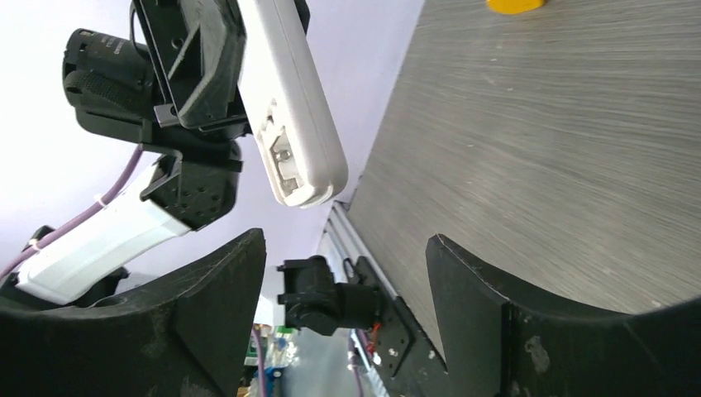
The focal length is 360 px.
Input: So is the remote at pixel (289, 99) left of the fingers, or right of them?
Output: I'd say left.
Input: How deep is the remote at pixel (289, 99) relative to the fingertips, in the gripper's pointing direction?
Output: 0.9 cm in the pointing direction.
